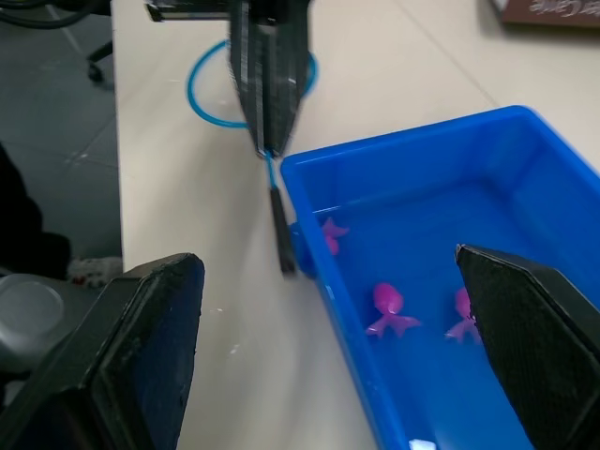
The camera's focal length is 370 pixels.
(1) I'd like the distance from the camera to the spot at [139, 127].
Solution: 37.4 centimetres
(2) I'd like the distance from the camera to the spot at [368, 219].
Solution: 28.8 centimetres
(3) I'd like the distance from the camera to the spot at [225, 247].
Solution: 28.7 centimetres
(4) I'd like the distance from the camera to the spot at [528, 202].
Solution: 27.9 centimetres
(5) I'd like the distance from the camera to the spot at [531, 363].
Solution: 7.0 centimetres
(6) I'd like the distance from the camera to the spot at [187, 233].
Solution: 29.9 centimetres
